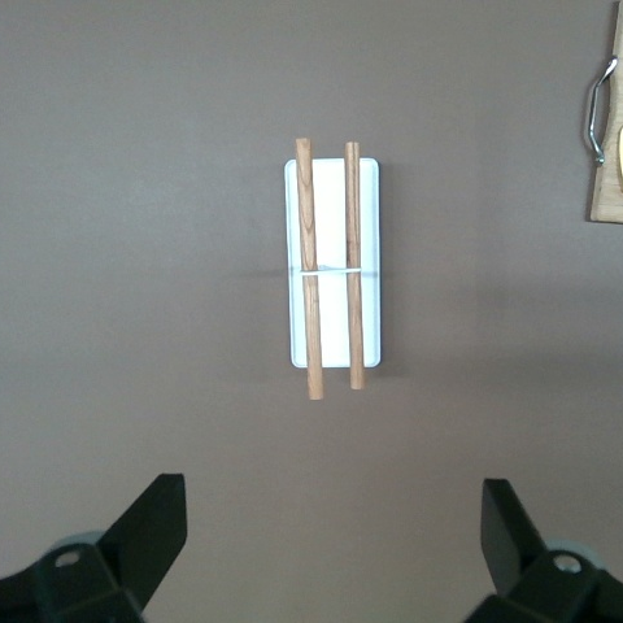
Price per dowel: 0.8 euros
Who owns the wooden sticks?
Can't tell from the photo
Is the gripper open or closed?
The gripper is open.
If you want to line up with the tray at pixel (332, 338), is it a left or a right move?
left
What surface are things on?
A plain grey-brown surface
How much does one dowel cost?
One dowel costs 0.8 euros.
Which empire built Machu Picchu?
The Inca Empire
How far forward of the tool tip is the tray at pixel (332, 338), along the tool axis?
41.9 cm
